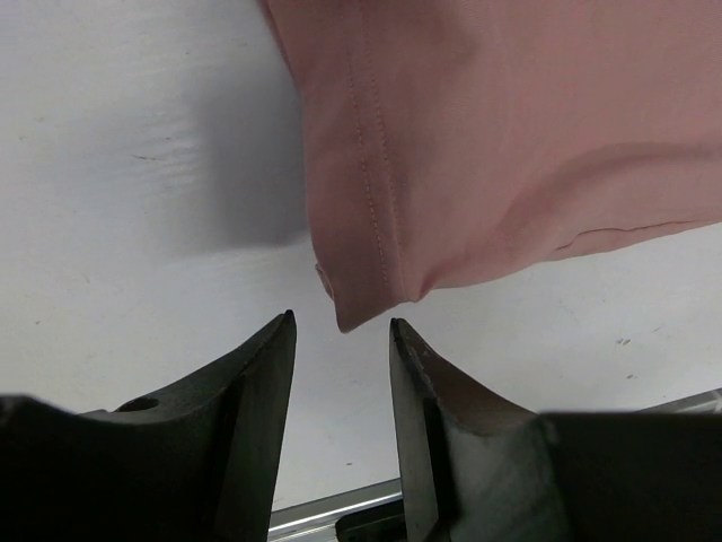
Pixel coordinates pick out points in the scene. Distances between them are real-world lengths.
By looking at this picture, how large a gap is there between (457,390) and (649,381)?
282 mm

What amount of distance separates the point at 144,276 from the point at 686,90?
22.7 centimetres

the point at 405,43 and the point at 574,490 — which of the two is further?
the point at 405,43

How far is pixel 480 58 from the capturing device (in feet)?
0.413

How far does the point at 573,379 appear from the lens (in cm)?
27.8

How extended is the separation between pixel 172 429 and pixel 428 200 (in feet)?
0.317

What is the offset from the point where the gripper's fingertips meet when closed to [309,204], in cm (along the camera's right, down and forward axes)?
(-0.9, -3.8, -2.1)

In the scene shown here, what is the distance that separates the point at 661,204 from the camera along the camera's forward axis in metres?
0.202

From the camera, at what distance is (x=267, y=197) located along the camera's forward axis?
0.537 feet

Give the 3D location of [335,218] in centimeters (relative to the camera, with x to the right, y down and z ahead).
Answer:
(-0.7, -1.6, 12.8)

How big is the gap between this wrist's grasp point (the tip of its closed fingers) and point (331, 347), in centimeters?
6.9

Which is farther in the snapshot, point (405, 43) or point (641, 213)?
point (641, 213)

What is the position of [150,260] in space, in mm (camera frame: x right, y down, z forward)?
(-80, -5, 168)

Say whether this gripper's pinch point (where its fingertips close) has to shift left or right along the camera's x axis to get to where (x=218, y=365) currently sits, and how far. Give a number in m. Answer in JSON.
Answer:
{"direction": "left", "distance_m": 0.026}

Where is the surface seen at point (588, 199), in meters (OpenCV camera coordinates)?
(0.092, -0.030, 0.176)

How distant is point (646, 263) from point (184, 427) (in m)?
0.246

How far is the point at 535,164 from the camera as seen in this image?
0.173 meters

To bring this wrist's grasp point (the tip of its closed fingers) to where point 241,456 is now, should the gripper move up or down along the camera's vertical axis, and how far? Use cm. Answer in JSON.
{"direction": "down", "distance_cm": 1.8}

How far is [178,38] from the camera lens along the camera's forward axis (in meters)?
0.129

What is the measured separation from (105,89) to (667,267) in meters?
0.268

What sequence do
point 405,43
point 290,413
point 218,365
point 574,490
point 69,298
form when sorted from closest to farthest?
1. point 574,490
2. point 218,365
3. point 405,43
4. point 69,298
5. point 290,413

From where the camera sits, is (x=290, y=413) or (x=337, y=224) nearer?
(x=337, y=224)

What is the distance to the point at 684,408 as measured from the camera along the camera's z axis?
33.0 cm

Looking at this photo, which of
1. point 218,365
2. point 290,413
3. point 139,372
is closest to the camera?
point 218,365

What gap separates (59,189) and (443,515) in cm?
15.3

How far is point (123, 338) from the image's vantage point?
18.7 centimetres

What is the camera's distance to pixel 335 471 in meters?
0.282
